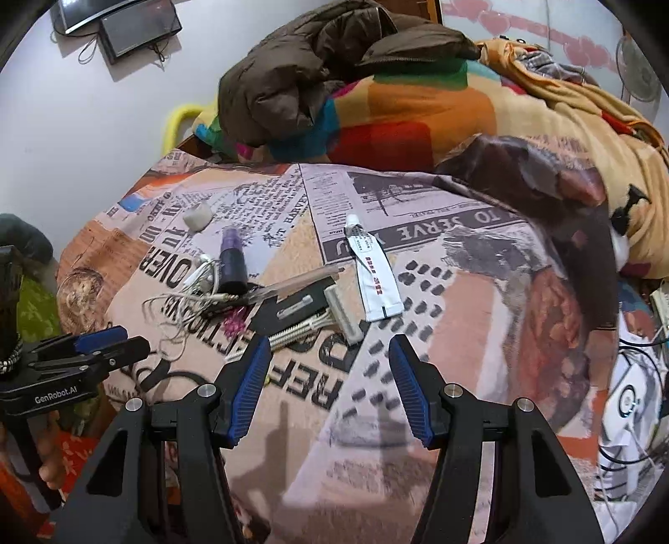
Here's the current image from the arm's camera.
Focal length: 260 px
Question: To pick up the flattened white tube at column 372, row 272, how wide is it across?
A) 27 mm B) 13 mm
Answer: A

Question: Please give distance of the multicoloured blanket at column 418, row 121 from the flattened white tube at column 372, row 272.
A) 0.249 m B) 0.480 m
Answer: A

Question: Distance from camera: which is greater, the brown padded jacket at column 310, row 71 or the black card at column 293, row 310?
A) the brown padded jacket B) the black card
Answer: A

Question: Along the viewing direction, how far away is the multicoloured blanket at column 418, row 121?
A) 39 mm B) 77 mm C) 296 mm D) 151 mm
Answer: C

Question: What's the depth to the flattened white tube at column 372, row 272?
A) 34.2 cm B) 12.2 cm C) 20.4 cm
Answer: C

